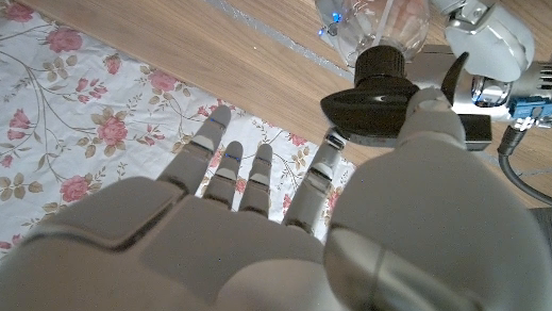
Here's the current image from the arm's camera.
Question: Tell me the distance from the viewpoint to the spot at pixel (56,160). A rough figure will do. Reply in plain English.
Answer: Somewhere near 47 cm.

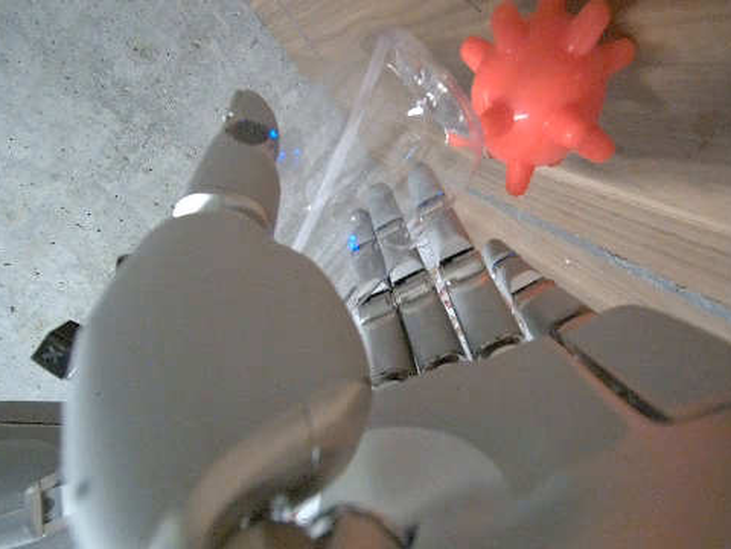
Question: Tell me the distance from the viewpoint to the stress ball near (549,80). A rough figure will do. Reply in plain English.
Answer: Somewhere near 11 cm.

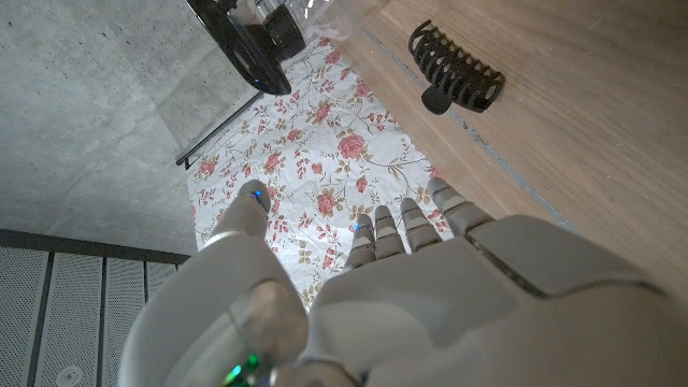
Question: Tell me the distance from the viewpoint to the card holder near (457,70). A rough figure will do. Reply in plain English.
Answer: Somewhere near 23 cm.

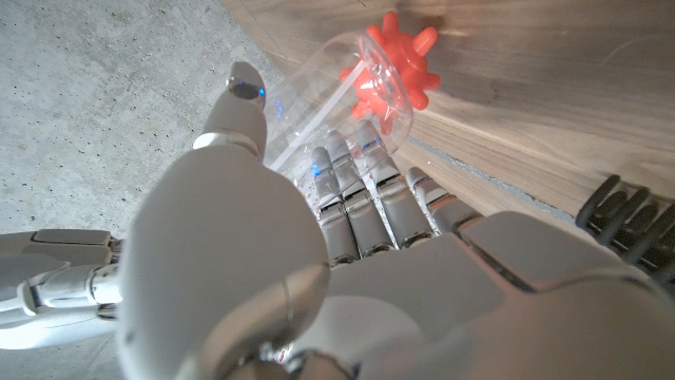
Question: Tell me the distance from the viewpoint to the spot at pixel (555,67). A rough figure will do. Reply in plain English.
Answer: Somewhere near 11 cm.

